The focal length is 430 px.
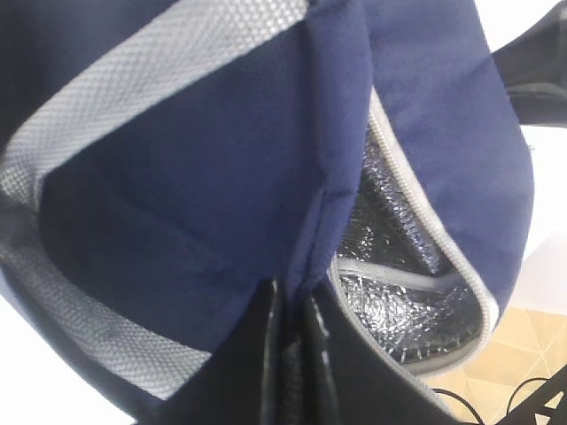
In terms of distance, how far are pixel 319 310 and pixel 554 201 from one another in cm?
48.4

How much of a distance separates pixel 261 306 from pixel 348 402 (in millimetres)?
36

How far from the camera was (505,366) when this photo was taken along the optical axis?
5.066ft

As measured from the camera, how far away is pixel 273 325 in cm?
9.1

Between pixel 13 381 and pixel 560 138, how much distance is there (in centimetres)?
54.8

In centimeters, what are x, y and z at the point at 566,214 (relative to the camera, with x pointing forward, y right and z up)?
(49.6, 31.9, -1.9)

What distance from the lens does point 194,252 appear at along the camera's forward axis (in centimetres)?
13.6

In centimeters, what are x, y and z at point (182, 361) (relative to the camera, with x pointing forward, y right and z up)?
(13.5, -3.1, -5.0)

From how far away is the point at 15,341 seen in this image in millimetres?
217

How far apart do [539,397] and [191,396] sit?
68.5 centimetres

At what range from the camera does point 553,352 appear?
66.21 inches

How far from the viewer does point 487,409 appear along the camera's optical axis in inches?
57.57

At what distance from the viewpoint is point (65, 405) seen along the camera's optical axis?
0.228m

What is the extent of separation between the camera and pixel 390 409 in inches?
2.52

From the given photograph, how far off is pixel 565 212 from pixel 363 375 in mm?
520

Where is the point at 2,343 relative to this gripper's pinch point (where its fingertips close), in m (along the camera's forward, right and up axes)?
(0.095, -0.140, -0.035)

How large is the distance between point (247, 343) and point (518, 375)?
71.56 inches

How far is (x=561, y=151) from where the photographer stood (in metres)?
0.496

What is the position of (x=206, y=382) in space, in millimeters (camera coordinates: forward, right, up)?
(72, -13, -30)
